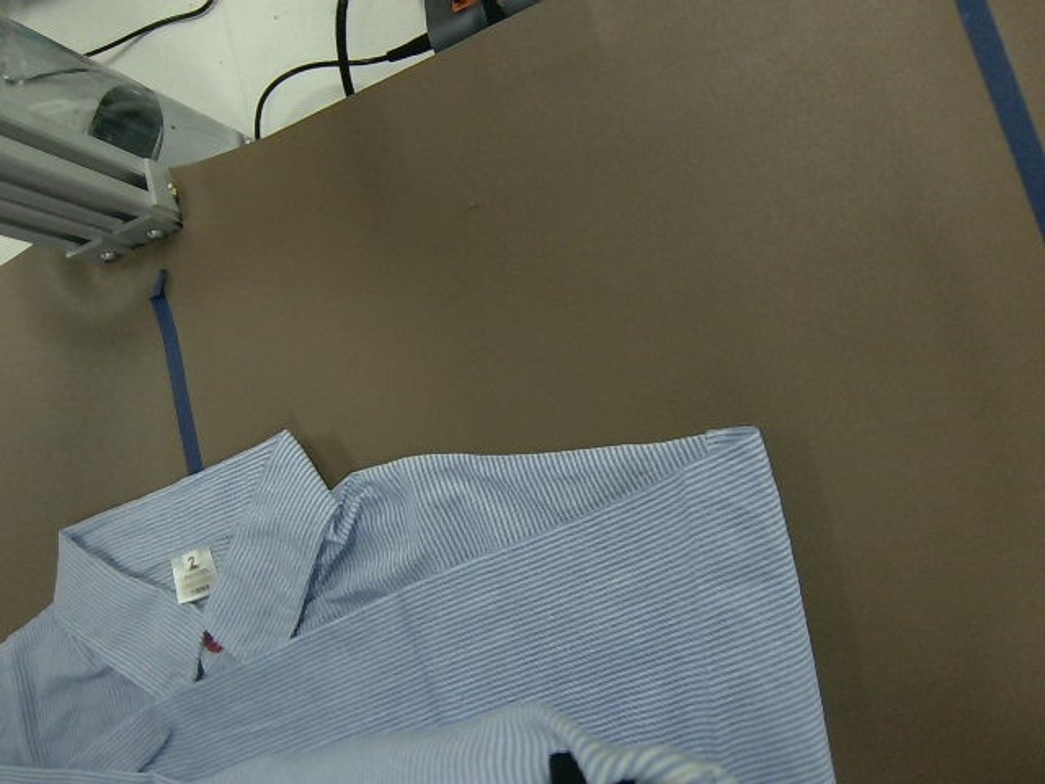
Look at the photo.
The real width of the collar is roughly 4 inches.
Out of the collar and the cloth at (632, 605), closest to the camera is the cloth.
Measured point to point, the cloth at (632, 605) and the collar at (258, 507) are 7 inches apart.
